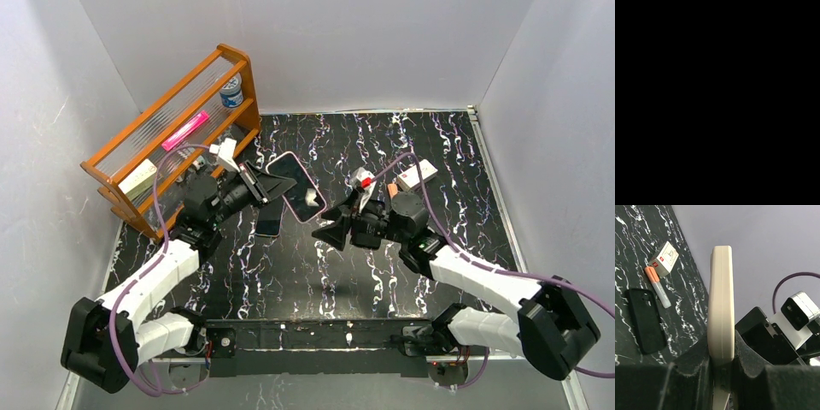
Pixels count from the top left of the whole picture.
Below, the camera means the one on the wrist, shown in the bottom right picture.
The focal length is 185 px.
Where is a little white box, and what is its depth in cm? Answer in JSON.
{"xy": [664, 257], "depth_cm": 52.0}
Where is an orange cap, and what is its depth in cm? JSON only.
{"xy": [652, 274], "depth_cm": 47.8}
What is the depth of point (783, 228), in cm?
67.5
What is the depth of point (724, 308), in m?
0.090
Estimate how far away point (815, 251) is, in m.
0.656
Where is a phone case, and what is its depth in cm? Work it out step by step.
Position in the image: (647, 324)
Endpoints: (638, 288), (654, 352)
Size in the image = √((654 - 638)² + (352 - 288)²) = 66 px
Physical size ≈ 15.3 cm
Distance from the camera = focal length · physical size / size in the image = 185 · 15.3 / 66 = 42.9 cm
